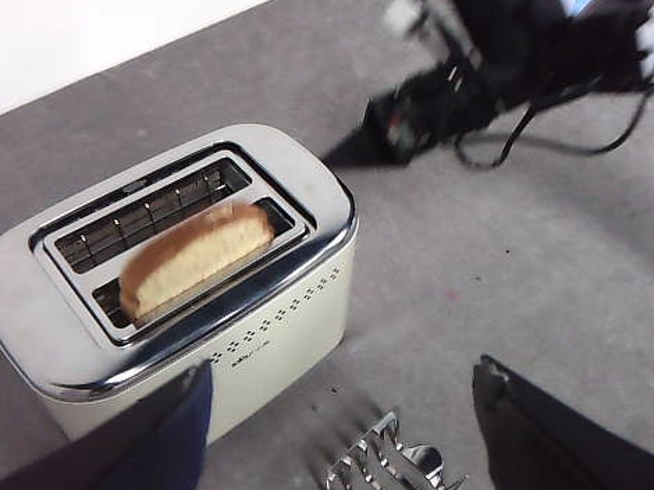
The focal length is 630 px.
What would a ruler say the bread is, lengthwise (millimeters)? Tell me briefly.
About 109 millimeters.

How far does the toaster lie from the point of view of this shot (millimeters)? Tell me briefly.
Roughly 434 millimeters from the viewpoint.

